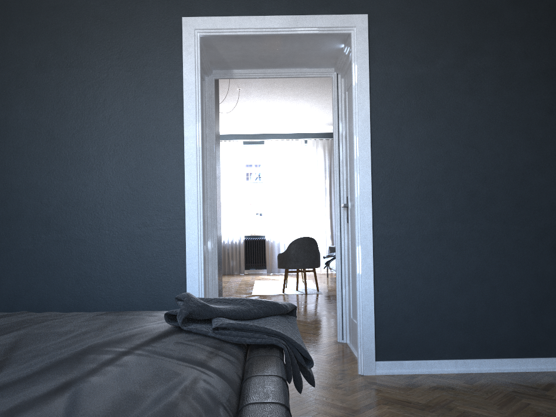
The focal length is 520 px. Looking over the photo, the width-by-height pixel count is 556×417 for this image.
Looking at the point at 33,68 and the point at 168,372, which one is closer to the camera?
the point at 168,372

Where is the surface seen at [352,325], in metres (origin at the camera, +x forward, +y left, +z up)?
(3.97, -0.57, -0.90)

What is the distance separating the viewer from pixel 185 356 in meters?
1.33

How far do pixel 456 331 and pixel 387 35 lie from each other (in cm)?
193

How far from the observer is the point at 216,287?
4.21 metres

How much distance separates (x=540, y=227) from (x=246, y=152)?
27.4ft

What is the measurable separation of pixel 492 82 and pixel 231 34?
169cm

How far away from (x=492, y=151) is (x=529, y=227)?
1.76ft

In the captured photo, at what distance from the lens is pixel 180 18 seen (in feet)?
10.9

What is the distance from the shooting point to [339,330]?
4211mm

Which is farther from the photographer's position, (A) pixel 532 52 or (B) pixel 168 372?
(A) pixel 532 52

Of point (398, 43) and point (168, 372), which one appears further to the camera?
point (398, 43)

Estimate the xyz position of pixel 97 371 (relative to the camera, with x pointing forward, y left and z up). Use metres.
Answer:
(1.16, 0.41, -0.37)

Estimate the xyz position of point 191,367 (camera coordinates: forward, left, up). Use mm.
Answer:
(1253, 210, -387)

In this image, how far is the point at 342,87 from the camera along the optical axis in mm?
4206

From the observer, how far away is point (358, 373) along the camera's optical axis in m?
3.28

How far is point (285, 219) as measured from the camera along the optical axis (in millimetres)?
10747

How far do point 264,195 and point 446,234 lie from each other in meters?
8.01

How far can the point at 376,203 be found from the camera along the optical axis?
3314 mm

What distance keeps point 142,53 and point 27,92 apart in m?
0.77

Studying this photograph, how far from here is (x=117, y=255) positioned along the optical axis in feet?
10.7
